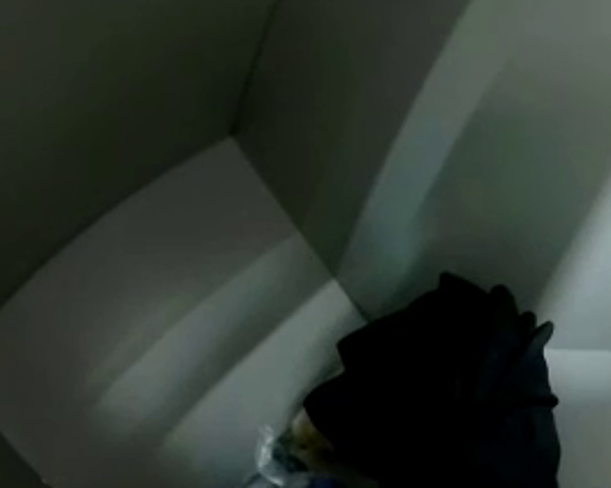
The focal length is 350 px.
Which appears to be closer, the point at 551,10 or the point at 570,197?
the point at 551,10

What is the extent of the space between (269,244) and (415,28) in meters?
0.206

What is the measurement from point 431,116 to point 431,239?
0.065m

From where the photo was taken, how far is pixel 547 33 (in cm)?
8.3

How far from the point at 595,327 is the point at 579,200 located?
0.200 ft

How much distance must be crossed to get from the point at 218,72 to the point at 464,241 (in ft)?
0.558

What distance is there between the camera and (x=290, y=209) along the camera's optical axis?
30.0cm

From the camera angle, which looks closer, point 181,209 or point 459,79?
point 459,79

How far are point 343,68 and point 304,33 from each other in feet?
0.102

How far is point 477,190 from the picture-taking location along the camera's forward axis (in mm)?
135

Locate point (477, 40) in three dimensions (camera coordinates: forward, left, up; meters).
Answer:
(0.104, -0.050, 0.071)

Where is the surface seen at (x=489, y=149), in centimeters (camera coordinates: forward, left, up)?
(12.0, -6.5, 3.9)

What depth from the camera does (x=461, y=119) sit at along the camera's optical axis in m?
0.126

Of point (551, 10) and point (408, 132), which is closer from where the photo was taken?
point (551, 10)

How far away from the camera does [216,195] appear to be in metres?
0.297

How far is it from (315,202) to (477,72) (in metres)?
0.161

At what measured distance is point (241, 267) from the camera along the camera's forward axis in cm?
29.1

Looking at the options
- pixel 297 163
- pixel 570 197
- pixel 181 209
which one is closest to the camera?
pixel 570 197

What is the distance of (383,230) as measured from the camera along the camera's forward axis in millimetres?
210

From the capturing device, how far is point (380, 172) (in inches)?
7.25

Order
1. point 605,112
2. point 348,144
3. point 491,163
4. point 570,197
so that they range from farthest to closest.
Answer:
point 348,144, point 491,163, point 570,197, point 605,112

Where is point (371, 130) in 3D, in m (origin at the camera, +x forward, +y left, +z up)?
(0.174, -0.029, 0.056)

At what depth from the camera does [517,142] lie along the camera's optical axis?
0.109 metres
